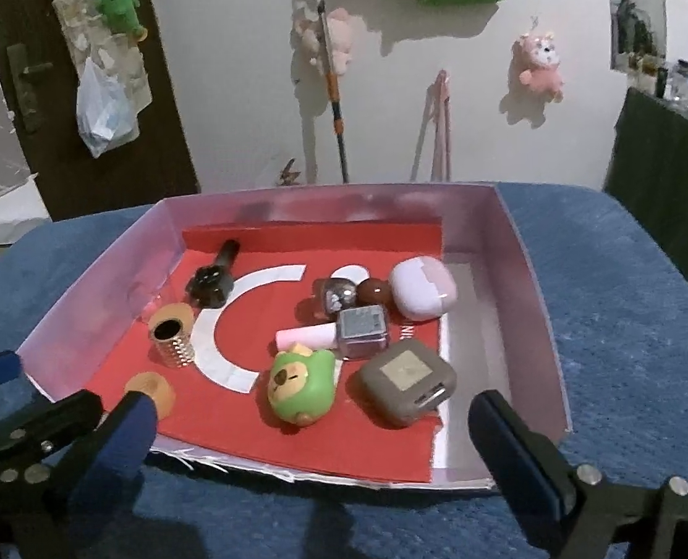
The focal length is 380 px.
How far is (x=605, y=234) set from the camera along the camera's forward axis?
34.3cm

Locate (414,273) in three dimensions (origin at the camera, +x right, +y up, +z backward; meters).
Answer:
(0.051, 0.004, -0.271)

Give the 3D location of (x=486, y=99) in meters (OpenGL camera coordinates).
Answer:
(0.536, 0.662, -1.217)

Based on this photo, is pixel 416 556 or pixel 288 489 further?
pixel 288 489

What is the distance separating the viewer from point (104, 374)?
24.9 cm

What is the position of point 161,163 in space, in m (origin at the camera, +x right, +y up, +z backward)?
(-0.708, 0.459, -1.311)

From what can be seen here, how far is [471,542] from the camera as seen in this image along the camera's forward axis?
0.486 feet

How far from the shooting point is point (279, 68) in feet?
4.11

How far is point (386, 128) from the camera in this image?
1357 millimetres

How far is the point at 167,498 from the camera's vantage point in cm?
17.7

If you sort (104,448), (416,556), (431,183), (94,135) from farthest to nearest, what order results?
(94,135) → (431,183) → (416,556) → (104,448)

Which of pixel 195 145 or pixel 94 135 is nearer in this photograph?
pixel 94 135

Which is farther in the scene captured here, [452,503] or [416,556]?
[452,503]

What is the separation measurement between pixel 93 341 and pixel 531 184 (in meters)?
0.52

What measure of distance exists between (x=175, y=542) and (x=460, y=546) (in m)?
0.15

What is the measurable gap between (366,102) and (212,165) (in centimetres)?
72.6

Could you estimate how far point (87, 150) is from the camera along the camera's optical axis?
912mm

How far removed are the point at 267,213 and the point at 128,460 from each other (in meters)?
0.28

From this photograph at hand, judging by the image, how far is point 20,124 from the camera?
2.106ft

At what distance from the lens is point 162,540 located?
15.5 cm

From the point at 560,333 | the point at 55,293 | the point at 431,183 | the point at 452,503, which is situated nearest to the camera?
the point at 452,503

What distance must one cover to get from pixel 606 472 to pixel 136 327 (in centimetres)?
36.7

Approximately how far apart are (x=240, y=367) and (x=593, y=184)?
163.2 centimetres
